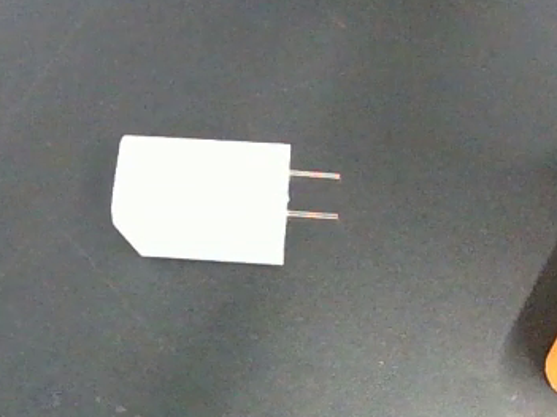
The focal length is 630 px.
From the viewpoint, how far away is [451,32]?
25.0 cm

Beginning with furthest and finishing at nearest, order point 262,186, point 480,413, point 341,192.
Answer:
point 341,192 → point 480,413 → point 262,186

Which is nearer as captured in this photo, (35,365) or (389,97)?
(35,365)

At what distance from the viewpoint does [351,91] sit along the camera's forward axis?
0.242 m

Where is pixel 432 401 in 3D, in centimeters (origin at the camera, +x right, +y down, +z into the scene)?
(5.1, 6.5, 20.7)

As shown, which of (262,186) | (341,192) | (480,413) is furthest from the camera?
(341,192)

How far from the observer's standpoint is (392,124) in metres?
0.238

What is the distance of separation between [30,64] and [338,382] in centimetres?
17.1

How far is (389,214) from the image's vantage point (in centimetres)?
22.7

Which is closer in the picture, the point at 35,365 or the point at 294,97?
the point at 35,365

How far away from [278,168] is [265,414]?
0.084 meters

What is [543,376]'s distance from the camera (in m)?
0.209

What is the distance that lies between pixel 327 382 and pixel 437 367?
0.037 m

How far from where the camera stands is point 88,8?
25.4cm

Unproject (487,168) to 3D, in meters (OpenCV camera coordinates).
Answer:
(0.076, -0.014, 0.232)

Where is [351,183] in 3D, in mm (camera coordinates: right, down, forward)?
(26, -9, 231)

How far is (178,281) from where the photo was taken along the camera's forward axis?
0.219m

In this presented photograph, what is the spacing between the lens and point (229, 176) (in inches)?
7.09

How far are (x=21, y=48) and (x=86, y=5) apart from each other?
3.2cm

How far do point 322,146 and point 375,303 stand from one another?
6.1 centimetres

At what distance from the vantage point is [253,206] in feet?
0.582

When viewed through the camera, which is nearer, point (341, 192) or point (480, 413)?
point (480, 413)

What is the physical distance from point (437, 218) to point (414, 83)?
0.177 feet
